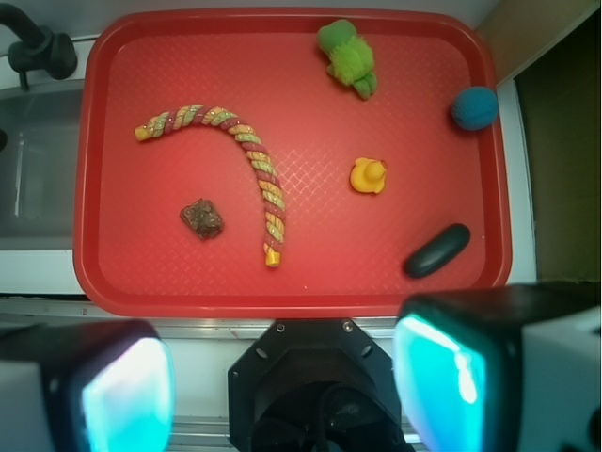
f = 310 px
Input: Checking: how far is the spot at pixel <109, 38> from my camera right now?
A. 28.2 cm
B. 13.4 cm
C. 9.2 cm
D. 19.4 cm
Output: A
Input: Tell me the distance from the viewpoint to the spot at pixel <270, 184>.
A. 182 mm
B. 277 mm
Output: B
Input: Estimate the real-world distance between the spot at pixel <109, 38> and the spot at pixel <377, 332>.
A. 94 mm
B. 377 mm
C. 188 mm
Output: B
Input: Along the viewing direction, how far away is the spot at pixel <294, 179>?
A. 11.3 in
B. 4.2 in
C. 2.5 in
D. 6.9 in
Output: A
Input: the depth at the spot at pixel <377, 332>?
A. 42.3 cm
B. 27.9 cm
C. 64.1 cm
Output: B
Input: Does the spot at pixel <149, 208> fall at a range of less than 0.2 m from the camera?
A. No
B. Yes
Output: A
